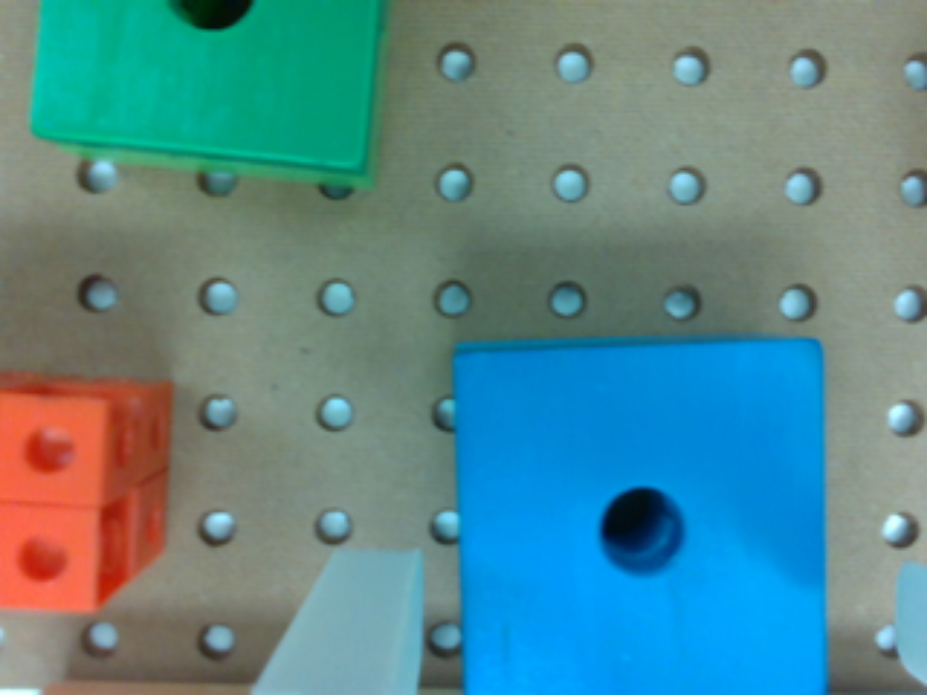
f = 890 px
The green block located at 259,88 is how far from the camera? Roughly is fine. approx. 16 centimeters
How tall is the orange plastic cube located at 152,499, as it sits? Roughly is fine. approx. 2 centimeters
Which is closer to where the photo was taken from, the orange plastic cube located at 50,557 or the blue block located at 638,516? the orange plastic cube
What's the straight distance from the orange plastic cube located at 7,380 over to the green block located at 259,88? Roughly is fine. approx. 8 centimeters
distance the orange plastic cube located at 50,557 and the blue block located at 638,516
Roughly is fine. approx. 11 centimeters
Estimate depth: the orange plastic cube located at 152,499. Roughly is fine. approx. 18 centimeters
